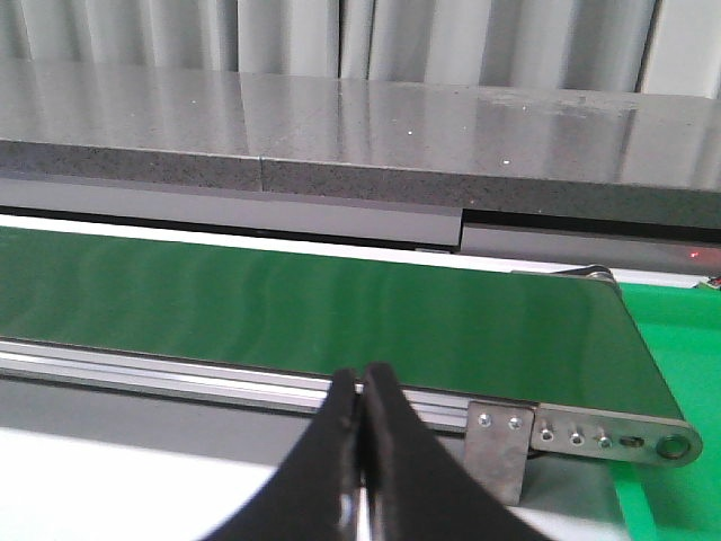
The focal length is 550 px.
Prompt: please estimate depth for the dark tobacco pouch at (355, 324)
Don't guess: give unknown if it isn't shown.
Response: unknown

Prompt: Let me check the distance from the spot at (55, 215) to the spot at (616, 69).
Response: 1.009 metres

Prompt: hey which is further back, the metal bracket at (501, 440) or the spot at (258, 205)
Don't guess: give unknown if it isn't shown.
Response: The spot at (258, 205)

